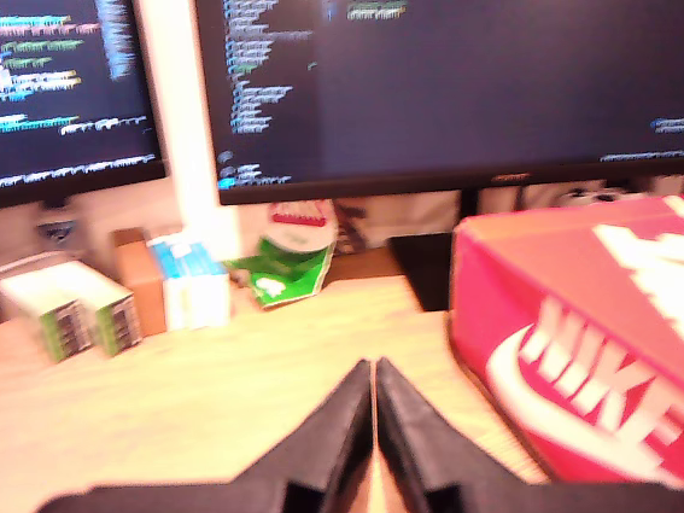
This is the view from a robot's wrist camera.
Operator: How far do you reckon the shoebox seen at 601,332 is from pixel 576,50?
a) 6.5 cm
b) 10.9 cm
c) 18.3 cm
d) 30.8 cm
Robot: d) 30.8 cm
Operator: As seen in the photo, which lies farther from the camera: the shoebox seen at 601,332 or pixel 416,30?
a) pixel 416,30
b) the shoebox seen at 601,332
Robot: a) pixel 416,30
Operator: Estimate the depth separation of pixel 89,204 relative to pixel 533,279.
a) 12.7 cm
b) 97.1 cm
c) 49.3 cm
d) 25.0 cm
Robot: d) 25.0 cm
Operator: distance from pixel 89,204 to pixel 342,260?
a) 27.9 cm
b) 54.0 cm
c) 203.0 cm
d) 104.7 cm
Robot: a) 27.9 cm
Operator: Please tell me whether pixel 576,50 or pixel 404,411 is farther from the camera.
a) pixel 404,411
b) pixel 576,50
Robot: b) pixel 576,50
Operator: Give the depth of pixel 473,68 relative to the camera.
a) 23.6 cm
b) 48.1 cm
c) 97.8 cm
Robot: b) 48.1 cm
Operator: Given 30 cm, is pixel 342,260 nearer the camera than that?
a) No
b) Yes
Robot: a) No
